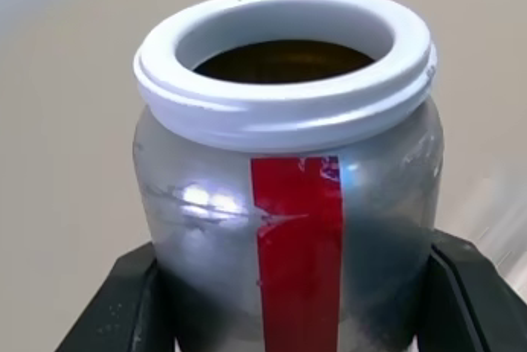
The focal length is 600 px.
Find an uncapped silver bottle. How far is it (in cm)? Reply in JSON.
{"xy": [287, 244], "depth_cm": 8.2}
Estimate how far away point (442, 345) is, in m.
0.095
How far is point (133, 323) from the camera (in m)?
0.089
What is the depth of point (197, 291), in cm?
9.2
